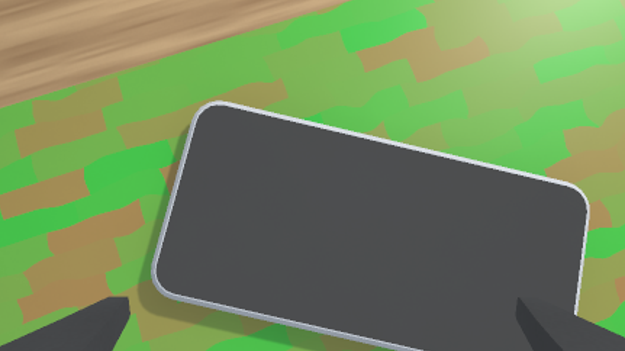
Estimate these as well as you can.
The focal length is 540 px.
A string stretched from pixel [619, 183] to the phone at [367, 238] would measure 0.10 meters.
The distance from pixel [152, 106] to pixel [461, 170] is 0.11 meters.
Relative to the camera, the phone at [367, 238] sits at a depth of 0.19 meters.
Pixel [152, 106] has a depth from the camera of 0.20 meters.
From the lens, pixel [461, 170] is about 0.19 meters away.
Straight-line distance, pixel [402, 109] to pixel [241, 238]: 0.08 meters.
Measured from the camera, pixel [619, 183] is 0.20 meters away.
